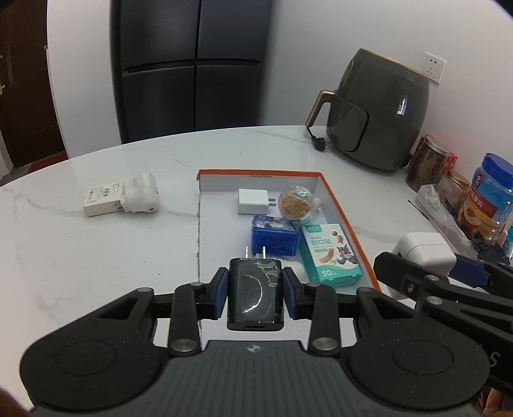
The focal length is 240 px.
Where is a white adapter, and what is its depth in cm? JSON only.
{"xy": [253, 201], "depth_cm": 38.0}
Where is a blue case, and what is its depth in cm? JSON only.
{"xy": [275, 233], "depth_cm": 28.4}
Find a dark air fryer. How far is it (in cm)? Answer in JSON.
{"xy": [378, 103], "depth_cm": 44.4}
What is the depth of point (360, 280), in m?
0.306
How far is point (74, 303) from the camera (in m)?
0.242
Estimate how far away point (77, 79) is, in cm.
76.6
